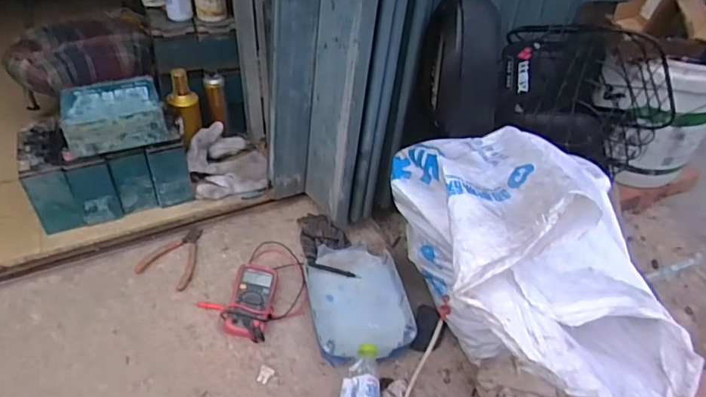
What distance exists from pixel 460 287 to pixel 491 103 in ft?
1.502

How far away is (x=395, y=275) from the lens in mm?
990

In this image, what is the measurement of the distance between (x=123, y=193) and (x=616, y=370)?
0.944 metres

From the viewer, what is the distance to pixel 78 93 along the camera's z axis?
39.52 inches

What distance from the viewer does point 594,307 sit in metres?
0.618

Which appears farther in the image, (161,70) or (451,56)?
(161,70)

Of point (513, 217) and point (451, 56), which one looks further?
point (451, 56)

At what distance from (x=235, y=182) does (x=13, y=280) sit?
0.466 metres

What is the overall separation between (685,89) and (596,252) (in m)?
0.533

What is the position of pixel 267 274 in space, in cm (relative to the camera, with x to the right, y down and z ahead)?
(-16.3, 14.5, 96.2)

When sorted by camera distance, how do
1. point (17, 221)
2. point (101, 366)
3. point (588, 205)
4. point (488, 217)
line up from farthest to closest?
point (17, 221)
point (101, 366)
point (488, 217)
point (588, 205)

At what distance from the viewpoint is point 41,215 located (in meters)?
0.996

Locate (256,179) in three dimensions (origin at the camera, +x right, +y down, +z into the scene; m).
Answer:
(-0.224, -0.045, 1.171)

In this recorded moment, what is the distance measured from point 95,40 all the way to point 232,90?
33.9 cm

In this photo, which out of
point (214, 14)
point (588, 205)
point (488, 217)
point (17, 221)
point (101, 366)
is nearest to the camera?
point (588, 205)

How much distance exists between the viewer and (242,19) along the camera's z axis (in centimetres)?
113.0

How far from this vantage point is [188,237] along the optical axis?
1.040 metres

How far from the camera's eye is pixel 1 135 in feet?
4.294

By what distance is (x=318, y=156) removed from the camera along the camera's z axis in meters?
1.052

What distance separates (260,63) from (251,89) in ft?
0.299

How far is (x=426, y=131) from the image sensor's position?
3.589 feet

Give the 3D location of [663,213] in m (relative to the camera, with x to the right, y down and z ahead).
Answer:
(0.780, 0.037, 1.276)
